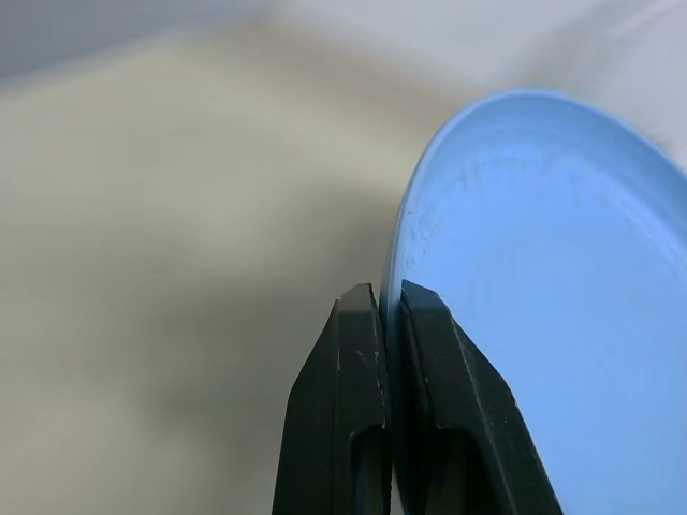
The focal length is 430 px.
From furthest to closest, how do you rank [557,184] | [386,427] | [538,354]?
1. [557,184]
2. [538,354]
3. [386,427]

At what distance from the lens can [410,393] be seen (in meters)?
0.07

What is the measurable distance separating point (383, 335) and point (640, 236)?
164 mm

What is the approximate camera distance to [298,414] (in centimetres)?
6.4

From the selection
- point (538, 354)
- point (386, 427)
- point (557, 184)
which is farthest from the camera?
point (557, 184)

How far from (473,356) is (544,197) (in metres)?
0.11

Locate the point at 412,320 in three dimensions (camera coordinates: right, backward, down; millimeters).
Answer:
(12, -76, 11)

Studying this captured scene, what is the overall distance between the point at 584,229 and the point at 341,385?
0.15 m

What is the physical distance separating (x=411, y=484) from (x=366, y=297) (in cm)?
3.3

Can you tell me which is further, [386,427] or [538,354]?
[538,354]

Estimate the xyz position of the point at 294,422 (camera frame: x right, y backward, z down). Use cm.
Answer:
(-0.7, -6.3, 2.4)

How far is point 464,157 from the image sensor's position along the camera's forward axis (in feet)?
0.45

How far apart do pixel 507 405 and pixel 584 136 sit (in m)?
0.14

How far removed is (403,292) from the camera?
0.08 metres

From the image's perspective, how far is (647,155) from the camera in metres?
0.17

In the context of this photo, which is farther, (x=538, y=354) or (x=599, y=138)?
(x=599, y=138)

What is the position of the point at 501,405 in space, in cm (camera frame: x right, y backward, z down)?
(2.4, -6.4, 2.2)

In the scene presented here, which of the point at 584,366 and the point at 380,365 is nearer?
the point at 380,365

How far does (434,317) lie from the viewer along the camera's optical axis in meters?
0.08

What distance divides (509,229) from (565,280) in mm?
32

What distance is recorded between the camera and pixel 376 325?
7.6cm

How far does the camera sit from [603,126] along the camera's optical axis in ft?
0.55

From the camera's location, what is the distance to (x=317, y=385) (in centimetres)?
6.7
